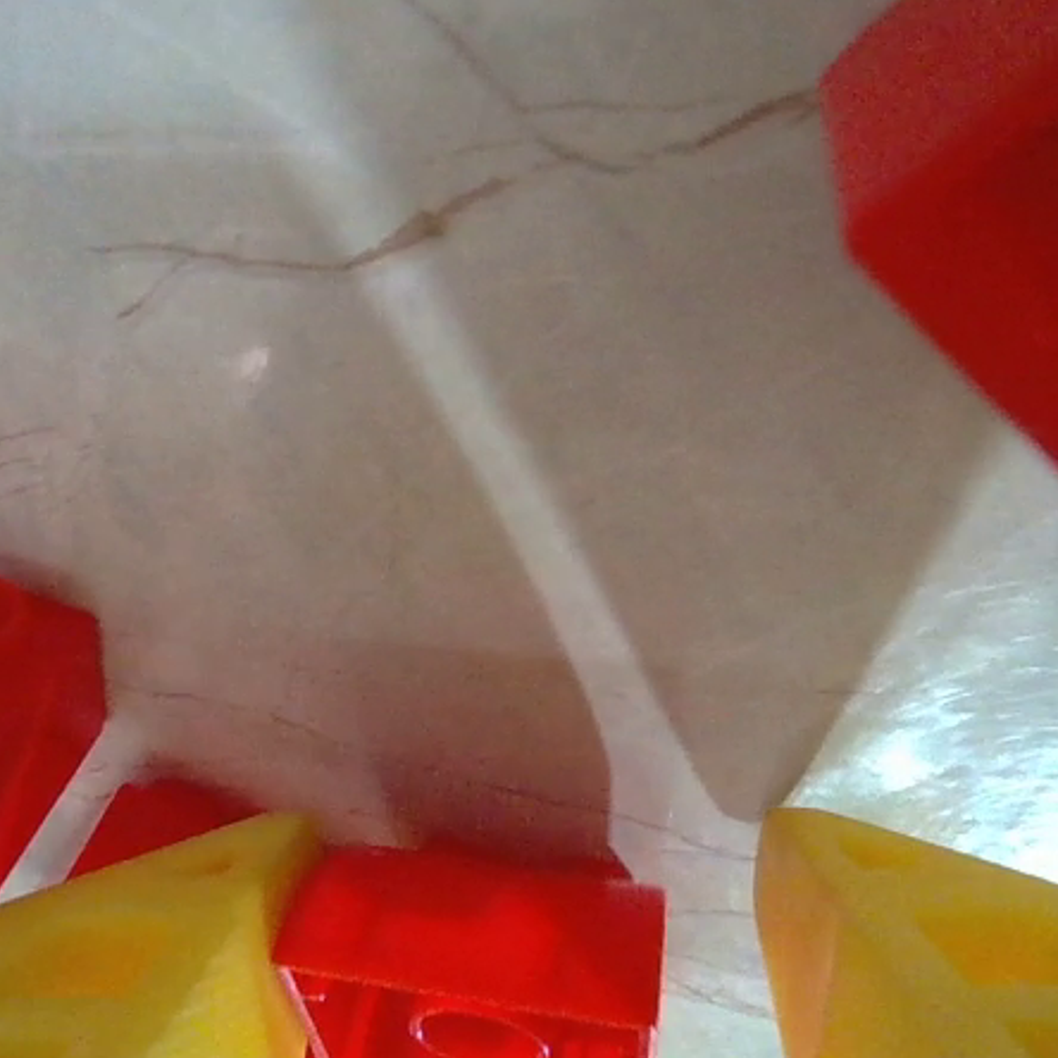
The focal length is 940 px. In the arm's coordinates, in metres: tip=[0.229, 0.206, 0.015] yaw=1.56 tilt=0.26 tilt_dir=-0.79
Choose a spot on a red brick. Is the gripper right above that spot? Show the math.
Red brick: at (463, 944)
Spot straight below the gripper: (547, 808)
Error right in the image ≈ -0.004 m
Error up in the image ≈ 0.007 m, after correcting for the viewing angle (in raw pixels, the point is below the landing spot)
Image right, in the arm's axes = (cos(yaw), sin(yaw)) = (cos(1.56), sin(1.56)) = (0.011, 1.000)
Image up, in the arm's axes = (-sin(yaw), cos(yaw)) = (-1.000, 0.011)
Move = error right × image right + error up × image up = -0.004 × (0.011, 1.000) + 0.007 × (-1.000, 0.011) = (-0.007, -0.004) m
New position = tip + move = (0.229, 0.206) + (-0.007, -0.004) = (0.222, 0.202) m
Length of the move = √((-0.007)² + (-0.004)²) = 0.008 m
Lined up (within 0.02 m)? 0.008 < 0.02, so yes
